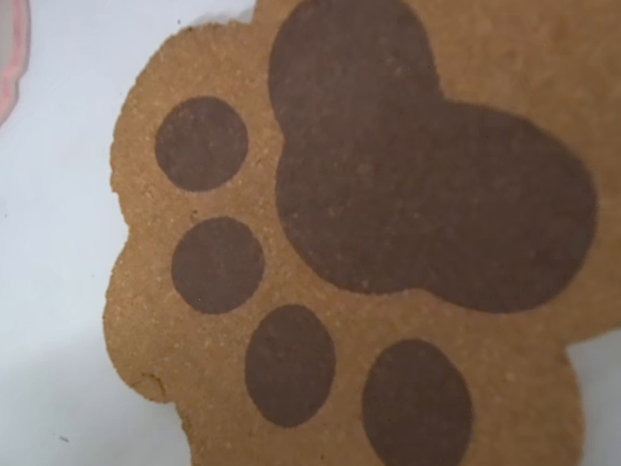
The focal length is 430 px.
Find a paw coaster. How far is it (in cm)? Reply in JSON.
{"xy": [412, 264], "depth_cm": 7.8}
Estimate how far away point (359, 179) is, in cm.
8.2
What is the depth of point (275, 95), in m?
0.088
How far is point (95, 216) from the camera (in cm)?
12.1
